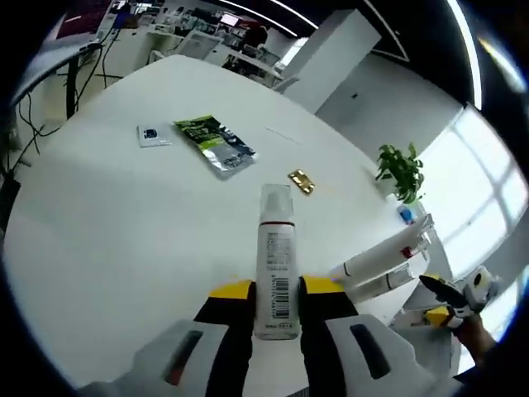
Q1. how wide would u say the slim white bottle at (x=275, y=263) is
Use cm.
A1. 2.4cm

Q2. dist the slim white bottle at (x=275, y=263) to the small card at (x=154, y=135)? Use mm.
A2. 281mm

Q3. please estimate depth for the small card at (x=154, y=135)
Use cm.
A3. 23.8cm

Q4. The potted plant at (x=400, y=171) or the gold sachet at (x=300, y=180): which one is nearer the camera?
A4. the gold sachet

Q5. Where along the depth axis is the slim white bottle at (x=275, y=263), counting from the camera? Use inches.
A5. 4.0in

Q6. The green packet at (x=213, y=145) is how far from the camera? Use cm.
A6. 29.7cm

